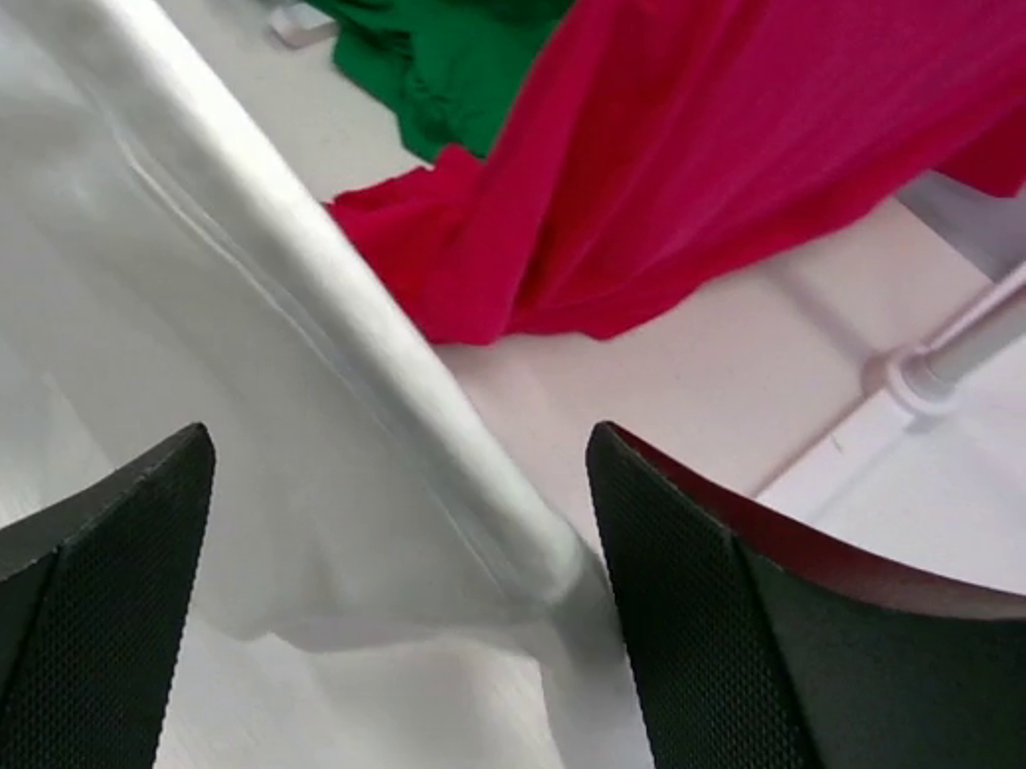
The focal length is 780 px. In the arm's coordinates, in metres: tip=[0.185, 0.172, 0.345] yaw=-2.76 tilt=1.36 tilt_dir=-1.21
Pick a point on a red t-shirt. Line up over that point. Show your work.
Red t-shirt: at (803, 44)
Going straight down, the gripper lands at: (401, 422)
Gap right in the picture ≈ 0.177 m
Gap up in the picture ≈ 0.208 m
Picture right, in the arm's axes = (cos(yaw), sin(yaw)) = (cos(-2.76), sin(-2.76)) = (-0.928, -0.372)
Picture up, in the arm's axes = (-sin(yaw), cos(yaw)) = (0.372, -0.928)
Move = gap right × picture right + gap up × picture up = 0.177 × (-0.928, -0.372) + 0.208 × (0.372, -0.928) = (-0.087, -0.259) m
Goal = tip + move = (0.185, 0.172) + (-0.087, -0.259) = (0.098, -0.087) m
Distance to move = √((-0.087)² + (-0.259)²) = 0.273 m
Lined up to begin with (within 0.02 m)? 0.273 ≥ 0.02, so no
